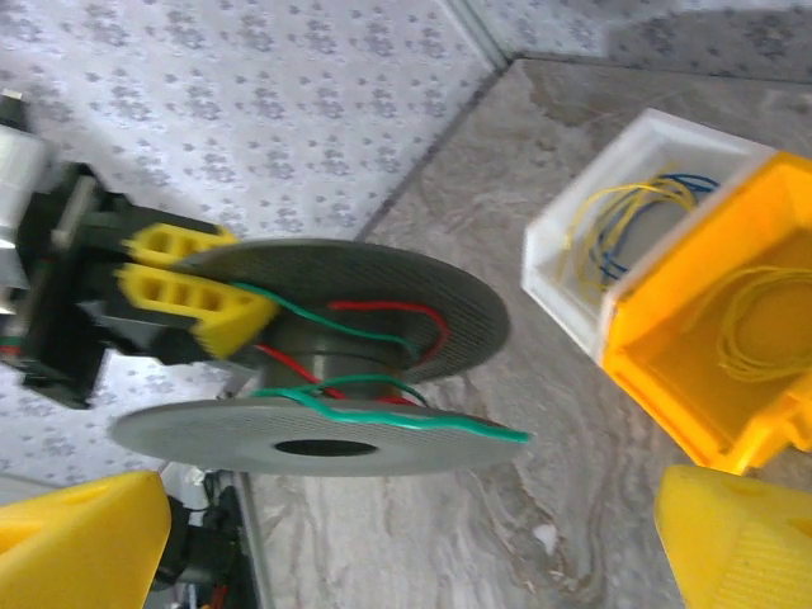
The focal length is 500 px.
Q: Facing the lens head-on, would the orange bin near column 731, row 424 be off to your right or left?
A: left
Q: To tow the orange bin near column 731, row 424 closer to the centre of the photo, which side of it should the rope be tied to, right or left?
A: left
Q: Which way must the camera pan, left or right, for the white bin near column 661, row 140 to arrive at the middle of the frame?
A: right
